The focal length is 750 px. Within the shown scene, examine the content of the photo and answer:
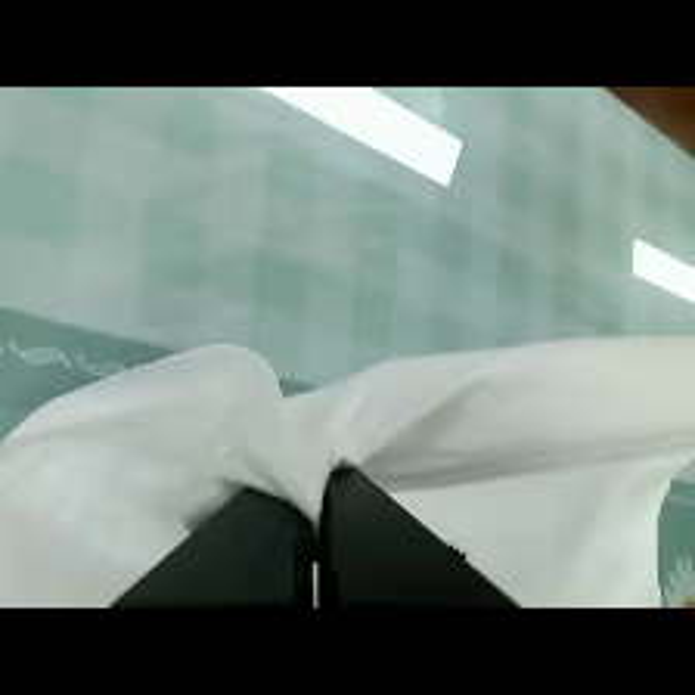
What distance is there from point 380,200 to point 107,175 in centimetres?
21.3

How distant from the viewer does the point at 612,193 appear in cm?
76.8

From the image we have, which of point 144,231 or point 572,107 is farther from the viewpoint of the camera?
point 572,107

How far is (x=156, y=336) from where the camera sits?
42.6 cm

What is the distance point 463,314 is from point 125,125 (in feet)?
0.974

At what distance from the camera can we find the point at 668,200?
0.839m

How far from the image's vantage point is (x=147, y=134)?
1.457 feet

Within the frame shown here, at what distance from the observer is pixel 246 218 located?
0.480 meters

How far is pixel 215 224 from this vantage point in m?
0.464

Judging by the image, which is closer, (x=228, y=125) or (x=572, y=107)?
(x=228, y=125)

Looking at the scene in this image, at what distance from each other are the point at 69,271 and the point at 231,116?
0.159m

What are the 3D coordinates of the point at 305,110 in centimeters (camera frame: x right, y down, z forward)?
(-1.3, -17.6, 52.6)

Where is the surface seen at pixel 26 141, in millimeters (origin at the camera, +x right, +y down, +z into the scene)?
(-159, -117, 399)

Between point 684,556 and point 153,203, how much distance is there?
63.9cm

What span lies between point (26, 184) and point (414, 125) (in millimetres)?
317

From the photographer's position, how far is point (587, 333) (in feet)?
2.310

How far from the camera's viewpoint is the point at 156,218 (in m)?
0.439

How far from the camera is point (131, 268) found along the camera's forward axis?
1.389 ft

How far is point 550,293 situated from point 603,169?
0.180 m

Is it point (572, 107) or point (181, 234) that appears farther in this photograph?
point (572, 107)

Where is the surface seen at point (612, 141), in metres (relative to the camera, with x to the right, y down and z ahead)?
(0.303, -0.230, 0.782)
